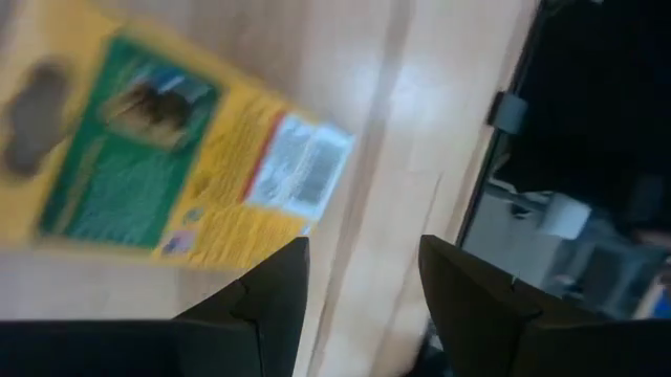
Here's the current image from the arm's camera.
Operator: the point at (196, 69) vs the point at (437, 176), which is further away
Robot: The point at (437, 176) is the farther one.
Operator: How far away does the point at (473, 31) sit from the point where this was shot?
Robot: The camera is 208 mm from the point at (473, 31).
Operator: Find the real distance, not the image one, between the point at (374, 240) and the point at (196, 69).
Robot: That's roughly 149 mm.
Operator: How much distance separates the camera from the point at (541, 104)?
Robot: 275 mm or so.
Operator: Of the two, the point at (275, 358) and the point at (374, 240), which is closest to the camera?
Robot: the point at (275, 358)
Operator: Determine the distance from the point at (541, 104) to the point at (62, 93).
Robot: My estimate is 307 mm.
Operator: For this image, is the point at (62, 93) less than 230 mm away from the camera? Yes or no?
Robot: Yes
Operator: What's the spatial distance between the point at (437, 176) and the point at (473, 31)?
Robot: I'd say 95 mm.
